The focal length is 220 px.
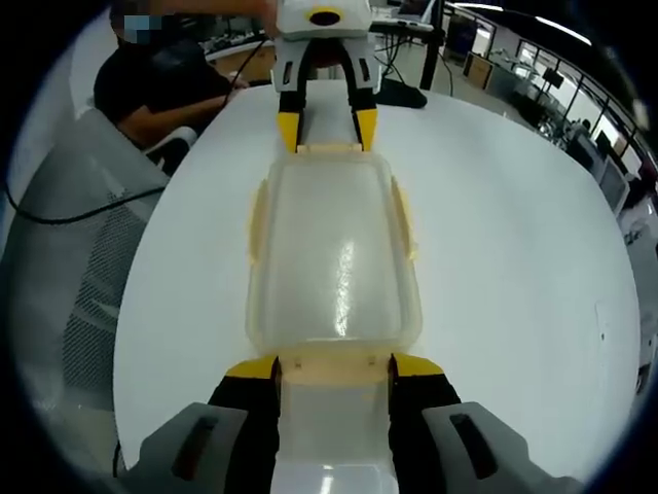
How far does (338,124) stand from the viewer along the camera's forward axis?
23.7cm

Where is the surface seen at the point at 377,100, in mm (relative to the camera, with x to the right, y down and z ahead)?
(69, -232, 265)

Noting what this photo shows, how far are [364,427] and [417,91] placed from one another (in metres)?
0.421

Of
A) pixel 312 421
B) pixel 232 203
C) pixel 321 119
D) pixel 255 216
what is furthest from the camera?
pixel 321 119

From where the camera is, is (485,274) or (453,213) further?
(453,213)

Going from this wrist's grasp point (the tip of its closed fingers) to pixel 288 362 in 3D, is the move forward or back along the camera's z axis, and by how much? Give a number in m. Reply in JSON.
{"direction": "back", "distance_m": 0.019}

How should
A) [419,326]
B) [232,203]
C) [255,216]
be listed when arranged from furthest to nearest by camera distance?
[232,203]
[255,216]
[419,326]

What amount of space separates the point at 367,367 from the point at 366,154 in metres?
0.180

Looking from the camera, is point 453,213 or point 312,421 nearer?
point 312,421

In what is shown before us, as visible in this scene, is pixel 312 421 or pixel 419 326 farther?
pixel 419 326

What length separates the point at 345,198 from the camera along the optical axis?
0.538ft

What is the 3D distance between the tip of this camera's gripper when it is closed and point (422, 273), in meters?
0.070

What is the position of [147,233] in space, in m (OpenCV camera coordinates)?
(-0.194, -0.021, 0.167)

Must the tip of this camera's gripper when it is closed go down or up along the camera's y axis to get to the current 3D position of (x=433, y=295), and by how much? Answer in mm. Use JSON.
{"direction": "up", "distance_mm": 26}

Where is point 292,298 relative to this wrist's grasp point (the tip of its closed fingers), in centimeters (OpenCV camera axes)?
(-3.5, -2.8, 0.2)

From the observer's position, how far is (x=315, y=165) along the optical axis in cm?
18.1

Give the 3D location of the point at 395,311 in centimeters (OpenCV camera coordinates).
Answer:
(4.0, 3.6, 12.9)

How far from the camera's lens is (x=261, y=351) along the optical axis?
116mm

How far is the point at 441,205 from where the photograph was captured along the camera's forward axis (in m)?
0.178

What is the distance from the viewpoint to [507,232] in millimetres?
166

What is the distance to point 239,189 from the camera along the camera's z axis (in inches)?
7.31

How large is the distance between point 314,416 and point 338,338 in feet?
0.176

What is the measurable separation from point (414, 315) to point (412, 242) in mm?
50

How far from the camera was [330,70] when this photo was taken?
1.364 meters

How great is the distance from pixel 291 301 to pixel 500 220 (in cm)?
21.1

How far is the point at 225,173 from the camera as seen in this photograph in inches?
7.80

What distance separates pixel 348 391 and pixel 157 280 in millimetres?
174
